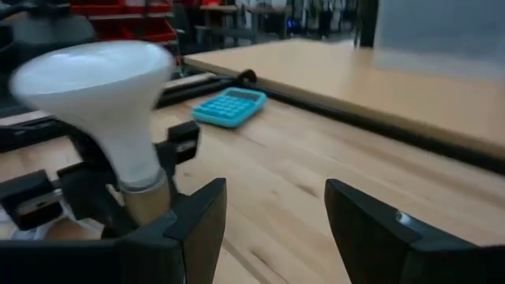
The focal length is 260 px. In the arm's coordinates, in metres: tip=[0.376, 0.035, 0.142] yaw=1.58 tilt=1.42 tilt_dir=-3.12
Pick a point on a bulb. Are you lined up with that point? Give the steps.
Bulb: at (93, 83)
Where the gripper would land, going straight down: below the image
Gap right in the image ~ -0.099 m
Gap up in the image ~ 0.054 m
Image right, in the arm's axes = (cos(yaw), sin(yaw)) = (cos(1.58), sin(1.58)) = (-0.009, 1.000)
Image up, in the arm's axes = (-sin(yaw), cos(yaw)) = (-1.000, -0.009)
Move = gap right * image right + gap up * image up = -0.099 * (-0.009, 1.000) + 0.054 * (-1.000, -0.009) = (-0.053, -0.099) m
New position = tip + move = (0.376, 0.035) + (-0.053, -0.099) = (0.323, -0.064) m
Length of the move = sqrt((-0.053)**2 + (-0.099)**2) = 0.112 m
Lined up (within 0.02 m)? 0.112 >= 0.02, so no
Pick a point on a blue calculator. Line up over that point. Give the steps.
Blue calculator: at (226, 110)
Where the gripper would land, going straight down: below the image
Gap right in the image ~ -0.078 m
Gap up in the image ~ 0.384 m
Image right, in the arm's axes = (cos(yaw), sin(yaw)) = (cos(1.58), sin(1.58)) = (-0.009, 1.000)
Image up, in the arm's axes = (-sin(yaw), cos(yaw)) = (-1.000, -0.009)
Move = gap right * image right + gap up * image up = -0.078 * (-0.009, 1.000) + 0.384 * (-1.000, -0.009) = (-0.383, -0.081) m
New position = tip + move = (0.376, 0.035) + (-0.383, -0.081) = (-0.007, -0.046) m
Length of the move = sqrt((-0.383)**2 + (-0.081)**2) = 0.391 m
Lined up already (within 0.02 m)? 0.391 >= 0.02, so no
